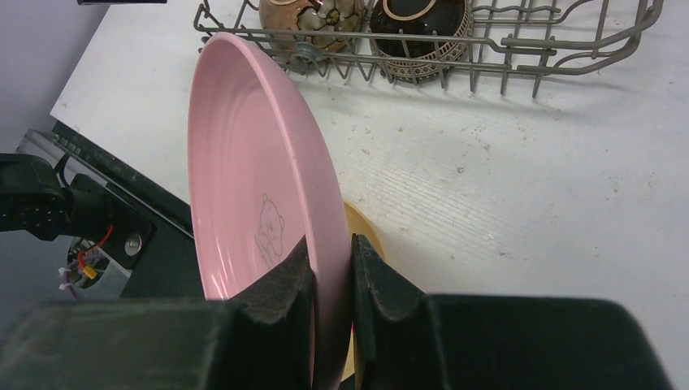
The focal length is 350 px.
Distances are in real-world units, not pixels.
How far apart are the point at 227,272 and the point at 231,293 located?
1.5 cm

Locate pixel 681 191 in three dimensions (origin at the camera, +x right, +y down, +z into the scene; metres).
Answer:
(0.278, -0.003, 0.285)

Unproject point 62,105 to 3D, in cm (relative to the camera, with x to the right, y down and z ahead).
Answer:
(-50.5, -16.1, 62.8)

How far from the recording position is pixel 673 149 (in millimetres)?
293

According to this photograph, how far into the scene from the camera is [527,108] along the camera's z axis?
0.343 m

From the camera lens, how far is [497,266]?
321 mm

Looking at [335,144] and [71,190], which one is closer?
[335,144]

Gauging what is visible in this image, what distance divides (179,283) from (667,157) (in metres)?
0.522

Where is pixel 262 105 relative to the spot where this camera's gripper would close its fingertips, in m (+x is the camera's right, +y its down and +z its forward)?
(-0.038, -0.064, 0.032)

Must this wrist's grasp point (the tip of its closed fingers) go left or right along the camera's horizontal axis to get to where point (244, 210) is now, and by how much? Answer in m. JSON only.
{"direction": "left", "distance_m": 0.059}

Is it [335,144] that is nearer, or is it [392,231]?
[392,231]

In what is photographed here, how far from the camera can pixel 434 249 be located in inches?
13.54

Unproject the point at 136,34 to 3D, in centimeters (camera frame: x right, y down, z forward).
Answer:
(-34.9, -27.2, 59.4)

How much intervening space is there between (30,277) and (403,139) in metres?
0.609

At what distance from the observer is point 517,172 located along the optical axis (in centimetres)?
33.3

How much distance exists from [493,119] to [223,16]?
42.0 centimetres

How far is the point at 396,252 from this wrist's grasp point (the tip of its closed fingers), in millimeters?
219

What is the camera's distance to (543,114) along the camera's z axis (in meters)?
0.336

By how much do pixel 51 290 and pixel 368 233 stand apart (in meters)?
0.505

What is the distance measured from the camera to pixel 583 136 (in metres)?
0.320

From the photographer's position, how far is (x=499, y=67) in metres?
0.342

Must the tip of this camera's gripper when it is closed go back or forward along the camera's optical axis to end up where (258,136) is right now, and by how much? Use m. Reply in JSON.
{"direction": "forward", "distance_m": 0.044}

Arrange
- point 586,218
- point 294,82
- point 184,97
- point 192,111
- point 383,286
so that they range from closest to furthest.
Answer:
point 383,286 < point 192,111 < point 586,218 < point 294,82 < point 184,97

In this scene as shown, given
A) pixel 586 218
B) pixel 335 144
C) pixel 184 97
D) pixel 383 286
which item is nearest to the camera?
pixel 383 286

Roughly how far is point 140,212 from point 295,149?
477 millimetres

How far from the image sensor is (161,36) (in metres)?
0.568
